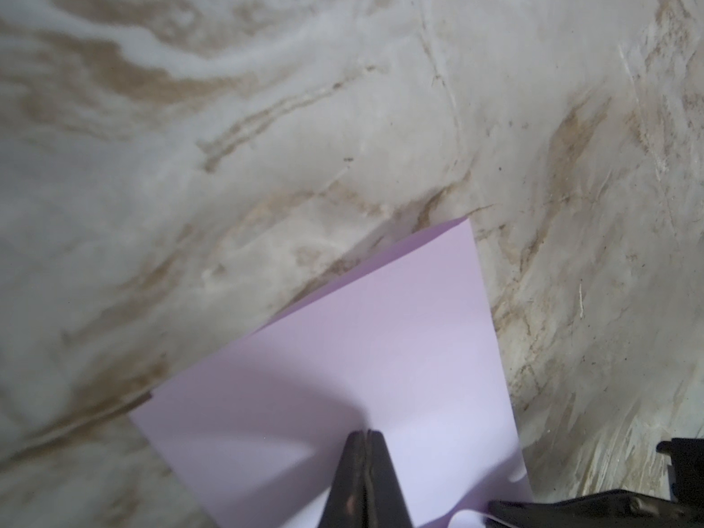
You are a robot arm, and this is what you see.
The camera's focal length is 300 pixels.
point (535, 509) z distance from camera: 4.3 inches
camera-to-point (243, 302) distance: 3.0 inches
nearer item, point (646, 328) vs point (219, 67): point (219, 67)
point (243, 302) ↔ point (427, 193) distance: 2.5 inches
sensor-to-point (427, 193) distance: 3.9 inches
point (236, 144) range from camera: 2.9 inches
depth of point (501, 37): 4.3 inches
